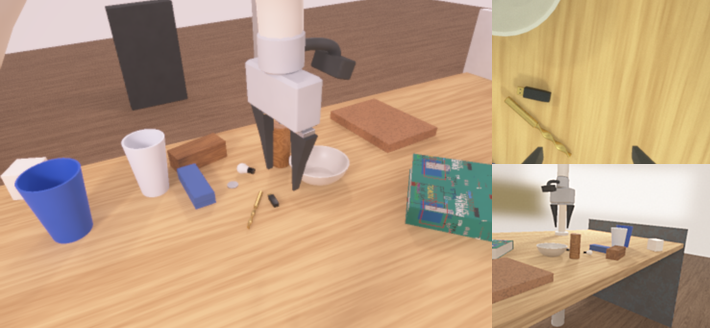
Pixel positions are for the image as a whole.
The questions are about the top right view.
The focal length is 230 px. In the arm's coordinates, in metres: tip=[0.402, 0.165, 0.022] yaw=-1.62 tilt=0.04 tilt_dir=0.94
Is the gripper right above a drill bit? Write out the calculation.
Drill bit: at (535, 124)
Where the gripper would land: (589, 111)
Error right in the image ~ -0.055 m
Error up in the image ~ -0.011 m
Image right, in the arm's axes = (cos(yaw), sin(yaw)) = (cos(-1.62), sin(-1.62)) = (-0.049, -0.999)
Image up, in the arm's axes = (-sin(yaw), cos(yaw)) = (0.999, -0.049)
Move = error right * image right + error up * image up = -0.055 * (-0.049, -0.999) + (-0.011) * (0.999, -0.049) = (-0.008, 0.055) m
New position = tip + move = (0.402, 0.165) + (-0.008, 0.055) = (0.394, 0.220) m
Length of the move = sqrt((-0.008)**2 + 0.055**2) = 0.056 m
Lined up (within 0.02 m)? 0.056 >= 0.02, so no
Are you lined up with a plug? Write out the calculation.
Plug: at (534, 94)
Where the gripper would land: (589, 111)
Error right in the image ~ -0.052 m
Error up in the image ~ 0.020 m
Image right, in the arm's axes = (cos(yaw), sin(yaw)) = (cos(-1.62), sin(-1.62)) = (-0.049, -0.999)
Image up, in the arm's axes = (-sin(yaw), cos(yaw)) = (0.999, -0.049)
Move = error right * image right + error up * image up = -0.052 * (-0.049, -0.999) + 0.020 * (0.999, -0.049) = (0.023, 0.051) m
New position = tip + move = (0.402, 0.165) + (0.023, 0.051) = (0.425, 0.216) m
Length of the move = sqrt(0.023**2 + 0.051**2) = 0.056 m
Lined up (within 0.02 m)? 0.056 >= 0.02, so no
